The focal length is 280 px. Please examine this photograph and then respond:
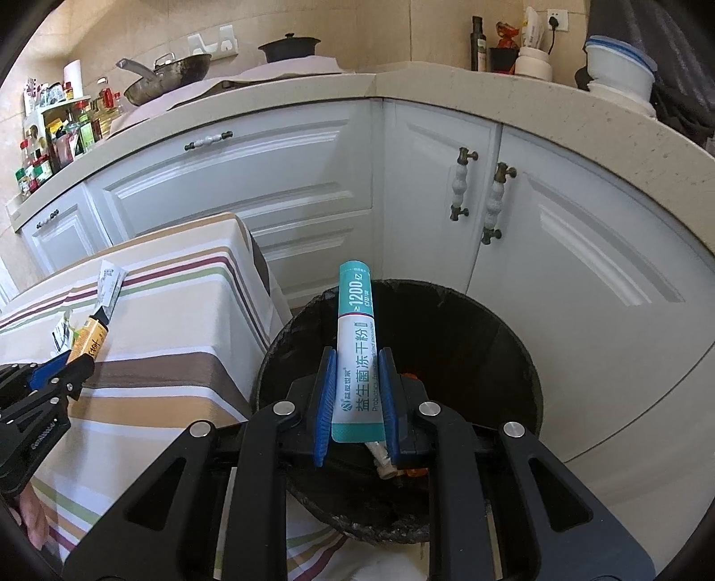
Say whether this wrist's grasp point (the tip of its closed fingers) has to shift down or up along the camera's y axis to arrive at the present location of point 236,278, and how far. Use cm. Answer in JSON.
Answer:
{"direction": "up", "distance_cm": 4.7}

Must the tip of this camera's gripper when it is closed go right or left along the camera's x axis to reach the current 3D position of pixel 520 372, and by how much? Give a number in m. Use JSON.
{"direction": "right", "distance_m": 0.161}

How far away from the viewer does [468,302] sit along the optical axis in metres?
0.294

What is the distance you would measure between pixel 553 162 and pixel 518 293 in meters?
0.181

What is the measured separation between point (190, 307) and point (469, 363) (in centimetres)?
30.4

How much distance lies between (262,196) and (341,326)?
60.7 cm

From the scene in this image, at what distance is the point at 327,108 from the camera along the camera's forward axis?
0.530 meters

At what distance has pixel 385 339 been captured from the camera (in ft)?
1.155

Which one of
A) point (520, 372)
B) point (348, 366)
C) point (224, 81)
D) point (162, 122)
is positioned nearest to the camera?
point (348, 366)

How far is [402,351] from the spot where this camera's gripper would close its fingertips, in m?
0.241

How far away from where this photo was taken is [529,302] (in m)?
0.309

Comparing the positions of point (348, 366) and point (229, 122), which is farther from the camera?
point (229, 122)

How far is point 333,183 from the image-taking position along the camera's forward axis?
0.666 metres

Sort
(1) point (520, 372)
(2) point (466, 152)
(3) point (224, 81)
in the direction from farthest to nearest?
(3) point (224, 81) > (2) point (466, 152) > (1) point (520, 372)

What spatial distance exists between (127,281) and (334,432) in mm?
308

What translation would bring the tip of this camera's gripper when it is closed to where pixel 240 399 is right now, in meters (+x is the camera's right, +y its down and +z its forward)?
(-0.096, 0.052, 0.064)

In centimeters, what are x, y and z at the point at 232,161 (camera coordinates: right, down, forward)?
(-29.4, -29.5, 54.5)

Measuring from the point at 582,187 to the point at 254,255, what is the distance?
418 millimetres

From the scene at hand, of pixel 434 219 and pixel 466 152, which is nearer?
pixel 466 152

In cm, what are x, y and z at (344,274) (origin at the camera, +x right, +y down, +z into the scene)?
(-0.7, -0.7, 14.4)

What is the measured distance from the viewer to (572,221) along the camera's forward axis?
0.713 feet

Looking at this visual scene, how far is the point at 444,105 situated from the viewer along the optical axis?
326 mm

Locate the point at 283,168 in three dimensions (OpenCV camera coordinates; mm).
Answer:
(-179, -289, 601)

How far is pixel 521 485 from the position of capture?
0.043 metres

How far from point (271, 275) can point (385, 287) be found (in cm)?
23.3

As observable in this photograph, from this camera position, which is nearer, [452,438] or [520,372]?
[452,438]

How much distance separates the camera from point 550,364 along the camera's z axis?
11.05 inches
